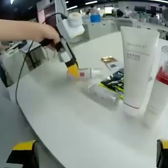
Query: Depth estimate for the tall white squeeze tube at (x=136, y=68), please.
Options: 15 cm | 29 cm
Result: 15 cm
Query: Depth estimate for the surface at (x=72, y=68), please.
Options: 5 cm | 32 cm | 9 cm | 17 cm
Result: 32 cm
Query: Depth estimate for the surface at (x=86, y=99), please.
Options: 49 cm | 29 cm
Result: 29 cm
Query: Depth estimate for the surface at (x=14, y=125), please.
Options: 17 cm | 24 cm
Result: 24 cm
